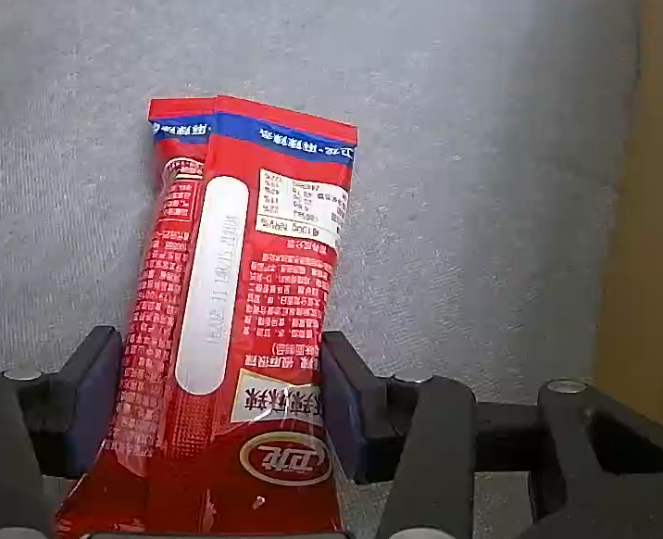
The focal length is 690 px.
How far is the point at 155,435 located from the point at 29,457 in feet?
0.18

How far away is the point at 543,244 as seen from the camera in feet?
0.71

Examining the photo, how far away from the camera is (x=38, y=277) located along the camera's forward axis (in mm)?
188

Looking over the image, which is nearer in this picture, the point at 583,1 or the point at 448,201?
the point at 448,201

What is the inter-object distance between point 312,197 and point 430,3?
16.5 cm

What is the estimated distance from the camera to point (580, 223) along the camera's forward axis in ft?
0.73

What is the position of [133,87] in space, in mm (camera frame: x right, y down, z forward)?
(-71, -66, 237)

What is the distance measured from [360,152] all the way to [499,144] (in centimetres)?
5.2

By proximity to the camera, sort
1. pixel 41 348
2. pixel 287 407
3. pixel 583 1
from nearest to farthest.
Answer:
pixel 287 407, pixel 41 348, pixel 583 1

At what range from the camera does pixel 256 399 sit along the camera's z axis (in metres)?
0.14

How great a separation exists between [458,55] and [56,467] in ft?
0.75

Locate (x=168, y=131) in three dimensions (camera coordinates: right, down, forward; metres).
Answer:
(-0.042, -0.036, 0.174)

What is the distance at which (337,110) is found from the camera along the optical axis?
240mm

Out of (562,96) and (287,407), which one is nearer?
(287,407)

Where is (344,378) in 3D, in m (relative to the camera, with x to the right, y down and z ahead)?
(0.002, 0.019, 0.119)

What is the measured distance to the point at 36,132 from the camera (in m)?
0.22

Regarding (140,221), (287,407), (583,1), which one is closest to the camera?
(287,407)

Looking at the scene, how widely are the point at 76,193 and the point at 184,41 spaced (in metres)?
0.08

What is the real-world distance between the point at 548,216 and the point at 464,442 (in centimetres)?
15.7

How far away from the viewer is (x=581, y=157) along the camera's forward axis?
0.791ft

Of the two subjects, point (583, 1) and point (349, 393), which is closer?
point (349, 393)

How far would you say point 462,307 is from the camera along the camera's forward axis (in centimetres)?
20.2

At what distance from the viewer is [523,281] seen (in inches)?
8.21
